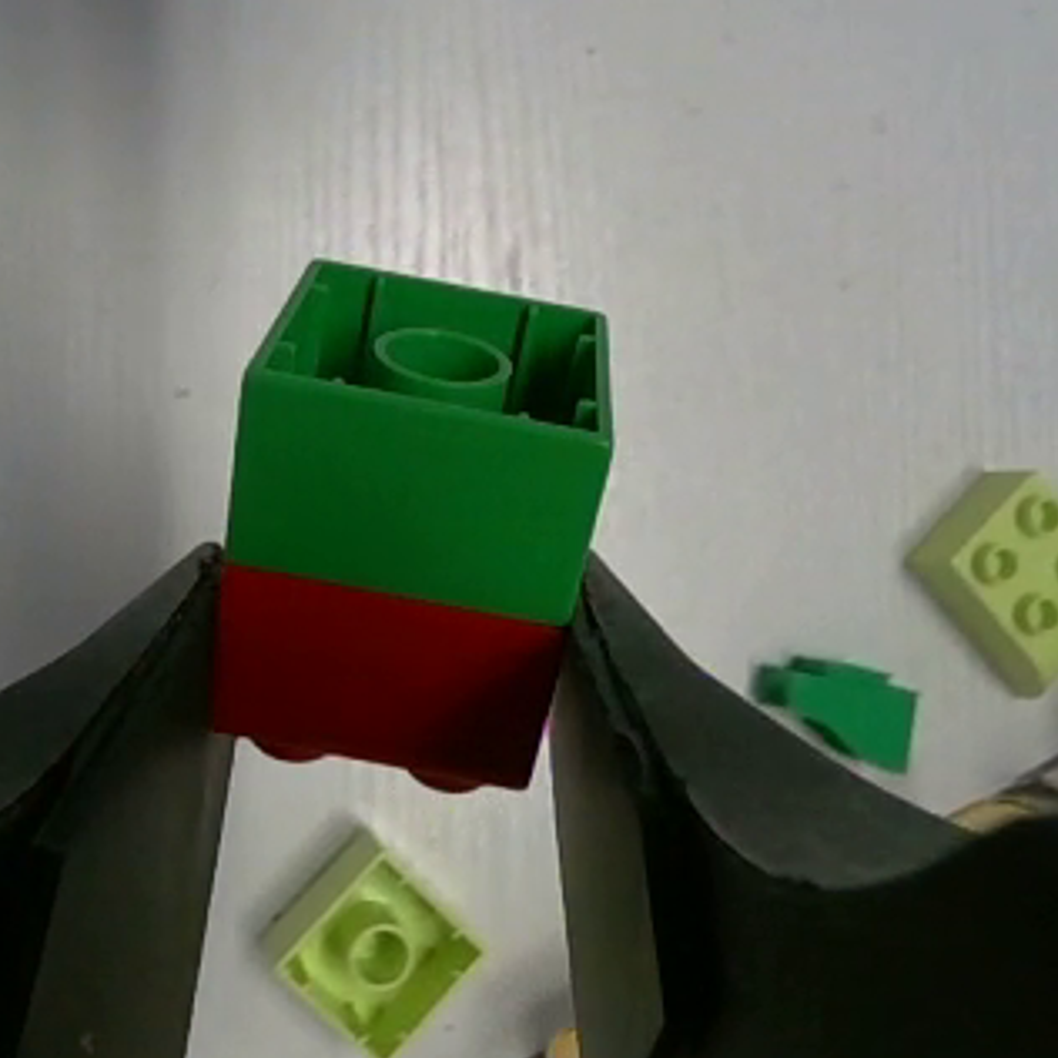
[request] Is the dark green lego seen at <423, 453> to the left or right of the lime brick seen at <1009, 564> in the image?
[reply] Left
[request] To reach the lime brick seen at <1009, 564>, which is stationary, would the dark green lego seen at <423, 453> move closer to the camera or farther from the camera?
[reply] Farther
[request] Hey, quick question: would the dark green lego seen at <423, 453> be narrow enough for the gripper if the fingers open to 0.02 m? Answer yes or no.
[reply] No
